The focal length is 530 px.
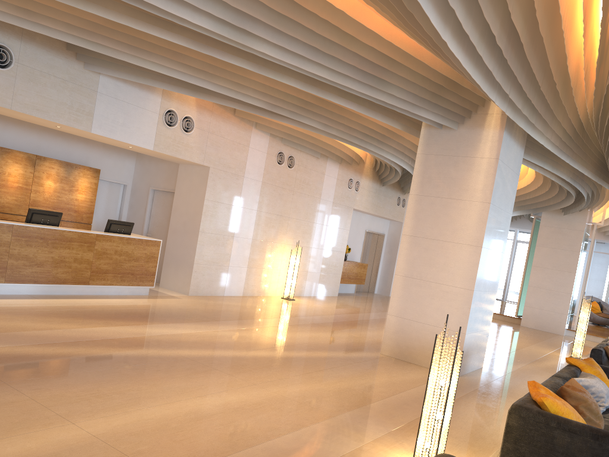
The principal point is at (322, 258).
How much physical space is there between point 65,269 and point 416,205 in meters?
5.56

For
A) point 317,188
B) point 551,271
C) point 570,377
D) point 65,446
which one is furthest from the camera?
point 551,271

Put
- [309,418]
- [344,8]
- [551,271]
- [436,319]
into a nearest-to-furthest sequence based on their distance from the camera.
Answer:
1. [309,418]
2. [344,8]
3. [436,319]
4. [551,271]

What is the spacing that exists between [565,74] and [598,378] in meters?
3.67

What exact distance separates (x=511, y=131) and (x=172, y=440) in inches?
246

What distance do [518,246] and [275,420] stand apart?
21447 millimetres

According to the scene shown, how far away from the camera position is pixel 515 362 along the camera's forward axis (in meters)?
9.53

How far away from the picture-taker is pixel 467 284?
750 cm

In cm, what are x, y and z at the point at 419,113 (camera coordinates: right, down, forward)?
(133, -200, 723)

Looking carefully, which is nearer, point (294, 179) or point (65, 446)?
point (65, 446)

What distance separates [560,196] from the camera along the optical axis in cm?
1357

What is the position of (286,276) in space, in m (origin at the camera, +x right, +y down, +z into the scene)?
(-0.86, 0.42, 12.67)

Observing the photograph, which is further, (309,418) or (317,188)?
(317,188)

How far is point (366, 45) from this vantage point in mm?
6080

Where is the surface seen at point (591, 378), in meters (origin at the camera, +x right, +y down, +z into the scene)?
(2.95, 1.31, 5.78)

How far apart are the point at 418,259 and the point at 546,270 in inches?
378

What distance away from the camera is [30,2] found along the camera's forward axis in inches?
246

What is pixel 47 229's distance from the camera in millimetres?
7961

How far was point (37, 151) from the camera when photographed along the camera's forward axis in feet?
33.4

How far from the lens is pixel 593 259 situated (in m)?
22.1

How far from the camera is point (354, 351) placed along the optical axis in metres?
8.01

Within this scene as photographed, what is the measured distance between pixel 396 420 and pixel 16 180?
8.30 meters

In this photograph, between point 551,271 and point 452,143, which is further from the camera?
point 551,271
